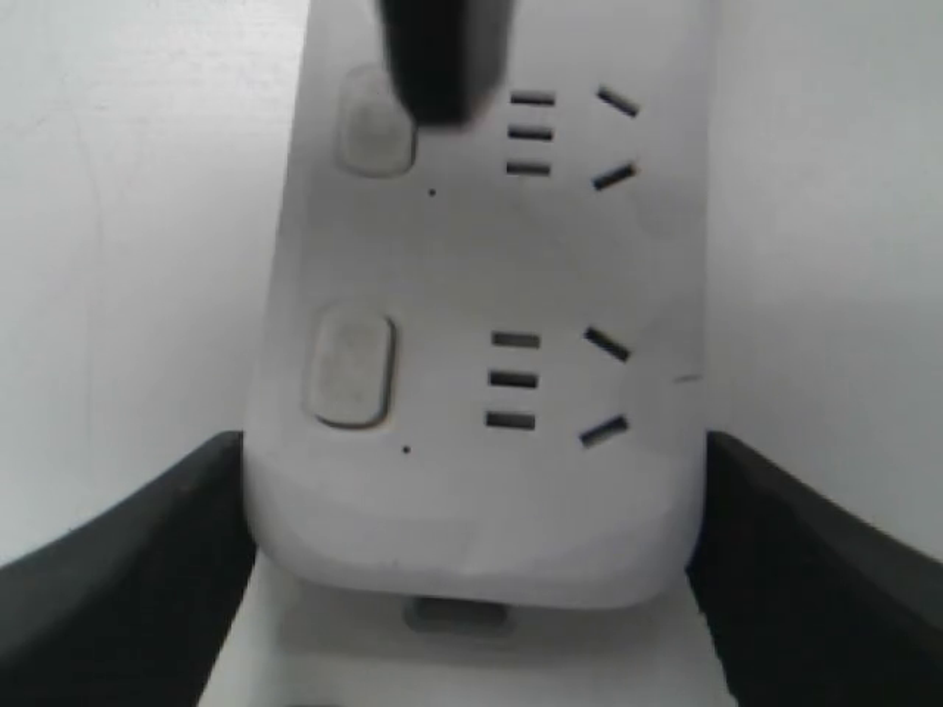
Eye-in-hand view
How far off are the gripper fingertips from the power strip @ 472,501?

1.8 cm

